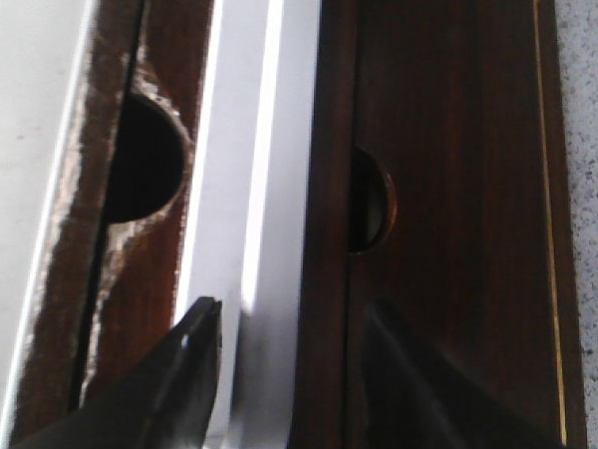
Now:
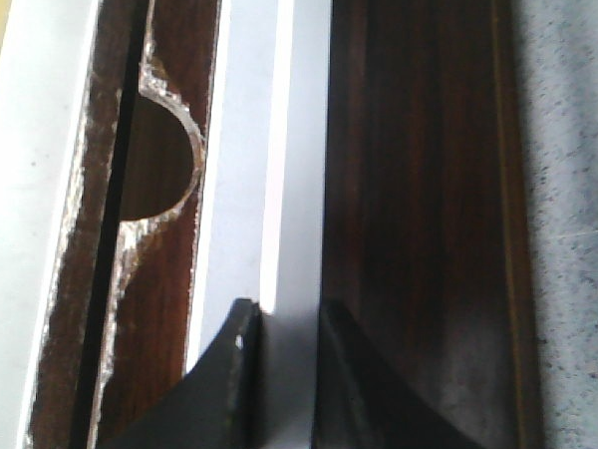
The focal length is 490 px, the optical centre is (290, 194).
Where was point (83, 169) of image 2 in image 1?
[81, 145]
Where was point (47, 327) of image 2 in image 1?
[31, 337]
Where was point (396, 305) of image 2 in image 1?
[434, 312]
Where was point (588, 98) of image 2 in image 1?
out of view
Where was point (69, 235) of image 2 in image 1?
[61, 225]
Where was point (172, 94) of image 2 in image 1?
moved
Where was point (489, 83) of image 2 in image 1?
[531, 67]
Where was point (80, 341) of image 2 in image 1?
[73, 353]
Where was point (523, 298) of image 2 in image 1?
[566, 305]
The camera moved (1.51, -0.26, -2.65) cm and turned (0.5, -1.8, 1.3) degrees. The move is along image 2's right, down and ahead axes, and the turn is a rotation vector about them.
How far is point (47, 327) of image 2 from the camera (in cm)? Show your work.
In image 1: (31, 337)
Lens distortion: small
Without the rotation = (31, 337) rotated by (-0.5, 1.8, -1.3) degrees = (53, 345)
Disparity in y = 345 - 327 = 18 px
Pixels from centre = 345 - 194 = 151 px
Depth = (focal length × move down - pixels from centre × move ahead) / disparity = (490 × (-0.26) - 151 × (-2.65)) / 18 = (-127.4 - (-400.15)) / 18 = 272.75 / 18 = 15.2 cm
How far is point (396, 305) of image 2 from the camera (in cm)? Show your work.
In image 1: (434, 312)
Lens distortion: small
Without the rotation = (434, 312) rotated by (-0.5, 1.8, -1.3) degrees = (454, 314)
Disparity in x = 454 - 396 = 58 px
Pixels from centre = 454 - 290 = 164 px
Depth = (focal length × move right - pixels from centre × move ahead) / disparity = (490 × 1.51 - 164 × (-2.65)) / 58 = (739.9 - (-434.6)) / 58 = 1174.5 / 58 = 20.2 cm
